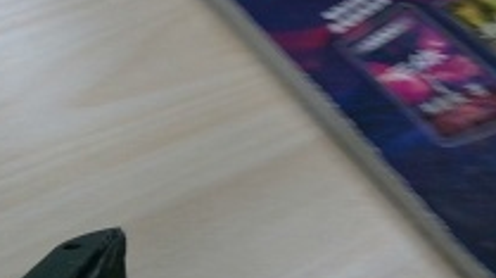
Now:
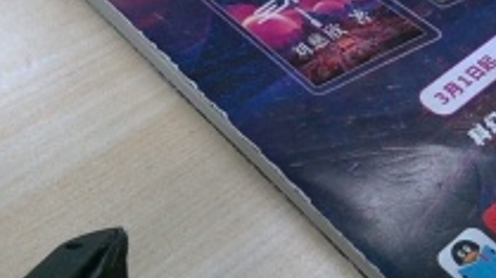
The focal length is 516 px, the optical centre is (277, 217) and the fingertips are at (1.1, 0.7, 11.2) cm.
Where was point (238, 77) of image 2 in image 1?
[381, 122]
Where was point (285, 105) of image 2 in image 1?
[418, 150]
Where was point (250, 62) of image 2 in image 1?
[388, 112]
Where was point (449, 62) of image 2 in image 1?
out of view
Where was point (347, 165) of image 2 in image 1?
[469, 204]
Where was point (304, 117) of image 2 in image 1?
[434, 162]
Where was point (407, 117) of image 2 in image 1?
out of view
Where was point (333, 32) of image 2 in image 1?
[454, 98]
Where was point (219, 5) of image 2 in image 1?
[358, 61]
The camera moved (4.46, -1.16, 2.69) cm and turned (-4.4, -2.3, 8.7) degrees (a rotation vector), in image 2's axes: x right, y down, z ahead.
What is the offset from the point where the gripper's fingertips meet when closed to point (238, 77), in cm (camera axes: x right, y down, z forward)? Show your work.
Same point in image 1: (381, 122)
Lens distortion: small
Without the rotation = (381, 122) rotated by (4.4, 2.3, -8.7) degrees = (386, 63)
Shift in x = 386 - 238 = 148 px
Pixels from centre = 386 - 277 = 109 px
Depth = (focal length * move right - pixels from centre * move ahead) / shift = (516 * 4.46 - 109 * 2.69) / 148 = (2301.36 - 293.21) / 148 = 2008.15 / 148 = 13.6 cm
Right of the camera = (x - centre x) * depth / focal length = (238 - 277) * 13.6 / 516 = -1.0 cm
Down from the camera = (y - centre y) * depth / focal length = (77 - 217) * 13.6 / 516 = -3.7 cm
From the fingertips = (right, down, depth) - fingertips = (-1.0, -3.7, 13.6) - (1.1, 0.7, 11.2) = (-2.1, -4.4, 2.4) cm
Between the fingers? no
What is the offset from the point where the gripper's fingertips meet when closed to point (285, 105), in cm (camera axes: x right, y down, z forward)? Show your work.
Same point in image 1: (418, 150)
Lens distortion: small
Without the rotation = (418, 150) rotated by (4.4, 2.3, -8.7) degrees = (428, 86)
Shift in x = 428 - 285 = 143 px
Pixels from centre = 428 - 277 = 151 px
Depth = (focal length * move right - pixels from centre * move ahead) / shift = (516 * 4.46 - 151 * 2.69) / 143 = (2301.36 - 406.19) / 143 = 1895.17 / 143 = 13.3 cm
Right of the camera = (x - centre x) * depth / focal length = (285 - 277) * 13.3 / 516 = 0.2 cm
Down from the camera = (y - centre y) * depth / focal length = (105 - 217) * 13.3 / 516 = -2.9 cm
From the fingertips = (right, down, depth) - fingertips = (0.2, -2.9, 13.3) - (1.1, 0.7, 11.2) = (-0.9, -3.6, 2.1) cm
Between the fingers? no
